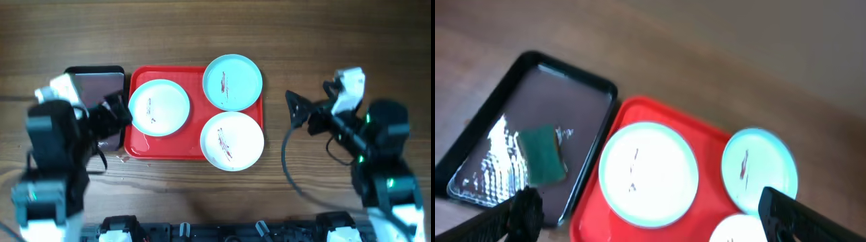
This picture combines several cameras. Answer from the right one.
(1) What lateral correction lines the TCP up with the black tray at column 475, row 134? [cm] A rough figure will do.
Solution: left by 28cm
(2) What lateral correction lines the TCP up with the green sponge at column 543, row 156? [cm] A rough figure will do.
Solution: left by 17cm
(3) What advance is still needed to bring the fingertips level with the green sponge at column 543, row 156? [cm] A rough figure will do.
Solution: 21cm
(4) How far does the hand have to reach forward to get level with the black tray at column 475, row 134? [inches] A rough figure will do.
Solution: 9in
